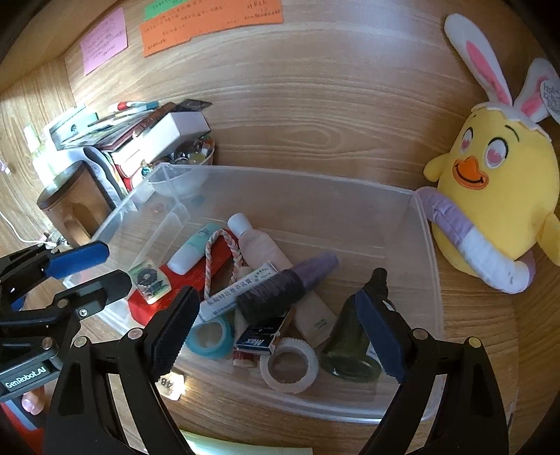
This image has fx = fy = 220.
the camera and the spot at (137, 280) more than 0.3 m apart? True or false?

False

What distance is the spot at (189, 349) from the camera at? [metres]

I'd say 0.145 m.

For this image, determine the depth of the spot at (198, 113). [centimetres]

24.7 cm, roughly.

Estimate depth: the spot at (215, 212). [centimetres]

About 23.4 cm from the camera.

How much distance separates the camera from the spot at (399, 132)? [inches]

About 8.3 in.

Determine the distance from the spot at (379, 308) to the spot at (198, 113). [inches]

~11.6 in

